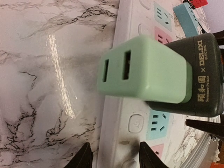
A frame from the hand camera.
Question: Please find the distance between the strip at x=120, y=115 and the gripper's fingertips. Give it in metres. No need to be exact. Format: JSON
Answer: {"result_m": 0.03}

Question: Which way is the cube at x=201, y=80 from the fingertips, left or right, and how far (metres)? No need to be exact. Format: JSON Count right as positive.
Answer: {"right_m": 0.05}

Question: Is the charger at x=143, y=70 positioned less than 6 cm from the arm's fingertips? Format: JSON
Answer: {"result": false}

